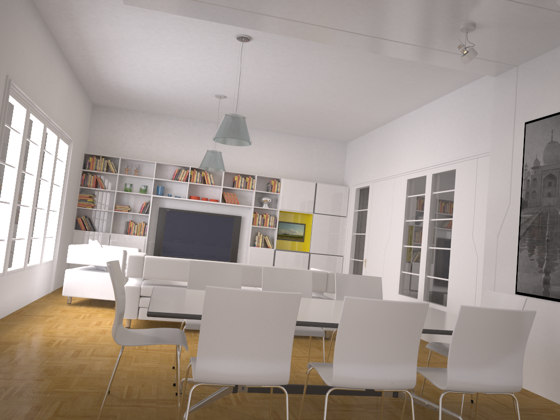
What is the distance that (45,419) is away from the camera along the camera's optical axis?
2.84 metres

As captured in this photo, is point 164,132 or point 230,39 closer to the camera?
point 230,39

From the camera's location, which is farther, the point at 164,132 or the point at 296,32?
the point at 164,132

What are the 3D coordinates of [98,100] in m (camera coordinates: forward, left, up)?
(9.26, 3.46, 1.89)

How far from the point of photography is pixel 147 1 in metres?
4.64

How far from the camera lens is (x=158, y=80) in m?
7.61

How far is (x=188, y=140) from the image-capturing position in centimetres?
1000

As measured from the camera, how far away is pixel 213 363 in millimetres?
2343

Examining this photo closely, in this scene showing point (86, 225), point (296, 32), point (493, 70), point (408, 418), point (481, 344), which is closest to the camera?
point (481, 344)

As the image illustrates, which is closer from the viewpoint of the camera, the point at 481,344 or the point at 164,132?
the point at 481,344

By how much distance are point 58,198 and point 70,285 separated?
1.70 meters

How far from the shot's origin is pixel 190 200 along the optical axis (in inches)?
381

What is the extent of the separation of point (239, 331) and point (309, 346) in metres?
2.19

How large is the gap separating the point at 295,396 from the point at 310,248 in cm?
637

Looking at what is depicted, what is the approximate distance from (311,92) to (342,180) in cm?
359

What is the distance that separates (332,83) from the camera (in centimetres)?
699

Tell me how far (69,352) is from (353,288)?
2651 mm

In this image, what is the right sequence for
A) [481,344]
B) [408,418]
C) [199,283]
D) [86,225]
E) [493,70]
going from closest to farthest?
[481,344] < [408,418] < [199,283] < [493,70] < [86,225]

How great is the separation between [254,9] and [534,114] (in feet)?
9.89

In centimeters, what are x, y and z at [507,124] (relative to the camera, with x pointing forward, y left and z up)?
(534, -251, 83)

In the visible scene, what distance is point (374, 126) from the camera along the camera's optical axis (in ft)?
30.0

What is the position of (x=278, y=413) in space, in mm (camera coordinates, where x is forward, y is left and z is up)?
(3320, 9, -1465)

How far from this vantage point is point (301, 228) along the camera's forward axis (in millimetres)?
10331
